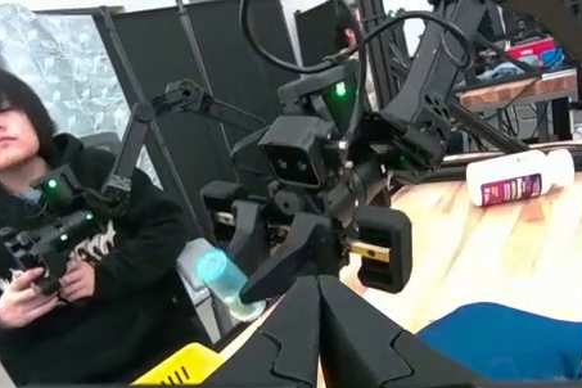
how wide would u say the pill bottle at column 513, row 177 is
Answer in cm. I'd say 6.5 centimetres.
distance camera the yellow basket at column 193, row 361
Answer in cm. The camera is 37.5 centimetres from the yellow basket at column 193, row 361.
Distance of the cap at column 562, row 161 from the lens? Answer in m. Estimated at 0.576 metres.
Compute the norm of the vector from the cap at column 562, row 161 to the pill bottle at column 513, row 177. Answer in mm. Best guess: 68 millimetres.
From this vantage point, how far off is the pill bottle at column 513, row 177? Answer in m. Maybe 0.588 metres.
